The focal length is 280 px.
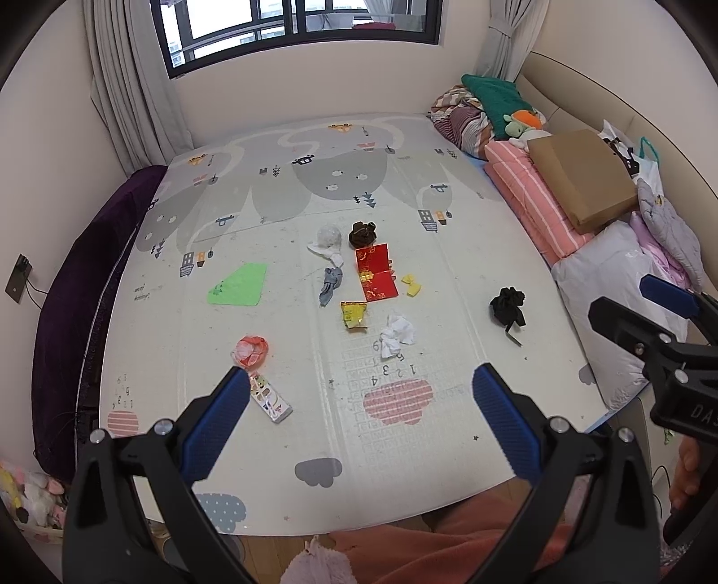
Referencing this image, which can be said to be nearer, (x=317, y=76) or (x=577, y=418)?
(x=577, y=418)

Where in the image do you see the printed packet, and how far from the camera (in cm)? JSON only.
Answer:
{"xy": [269, 400], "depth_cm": 55.7}

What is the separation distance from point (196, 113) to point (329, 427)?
65.82 inches

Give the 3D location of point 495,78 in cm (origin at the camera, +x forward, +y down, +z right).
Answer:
(105.8, -119.2, 75.5)

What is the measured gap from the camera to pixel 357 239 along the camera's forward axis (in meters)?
0.781

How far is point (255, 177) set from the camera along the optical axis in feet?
3.404

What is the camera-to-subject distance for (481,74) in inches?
43.91

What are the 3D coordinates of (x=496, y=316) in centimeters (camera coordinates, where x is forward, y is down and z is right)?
(67.9, 6.6, 36.7)

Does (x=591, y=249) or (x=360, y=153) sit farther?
(x=360, y=153)

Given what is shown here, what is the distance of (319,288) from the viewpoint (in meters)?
0.748

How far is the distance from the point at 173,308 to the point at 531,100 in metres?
1.983

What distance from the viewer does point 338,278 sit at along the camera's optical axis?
74.0 centimetres

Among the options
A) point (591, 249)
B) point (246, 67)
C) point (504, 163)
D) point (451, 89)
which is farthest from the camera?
point (451, 89)

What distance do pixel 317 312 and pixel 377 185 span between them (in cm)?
55.2

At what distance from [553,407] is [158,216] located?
161.8cm

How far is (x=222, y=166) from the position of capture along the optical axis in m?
1.103

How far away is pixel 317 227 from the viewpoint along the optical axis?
852 millimetres

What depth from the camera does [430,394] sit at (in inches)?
23.82
